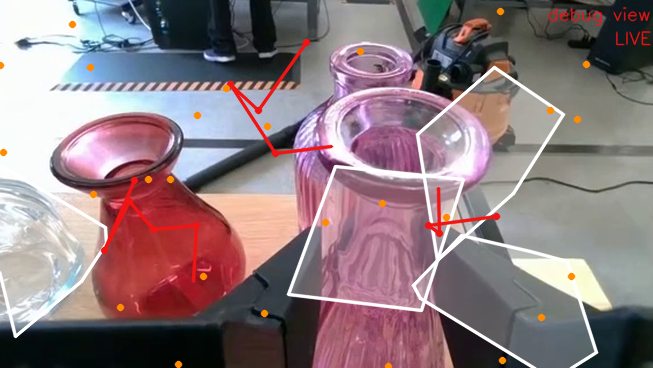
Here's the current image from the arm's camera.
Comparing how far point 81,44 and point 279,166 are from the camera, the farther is point 81,44.
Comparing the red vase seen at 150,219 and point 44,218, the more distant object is point 44,218.
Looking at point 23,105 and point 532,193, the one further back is point 23,105.
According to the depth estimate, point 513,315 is 6.1 centimetres from the camera.
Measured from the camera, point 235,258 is 20.0 centimetres away.
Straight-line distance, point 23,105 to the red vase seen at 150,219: 261.9 centimetres.
